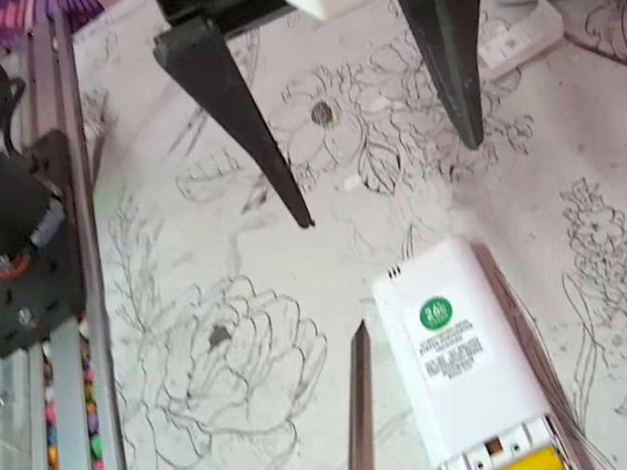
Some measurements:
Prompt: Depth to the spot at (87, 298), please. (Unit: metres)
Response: 0.443 metres

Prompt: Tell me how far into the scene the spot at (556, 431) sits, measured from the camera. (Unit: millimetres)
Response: 244 millimetres

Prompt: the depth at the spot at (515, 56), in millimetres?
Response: 353 millimetres

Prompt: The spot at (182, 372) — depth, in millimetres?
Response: 370 millimetres

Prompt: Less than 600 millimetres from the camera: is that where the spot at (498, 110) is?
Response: yes

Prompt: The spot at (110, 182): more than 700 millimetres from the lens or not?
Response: no

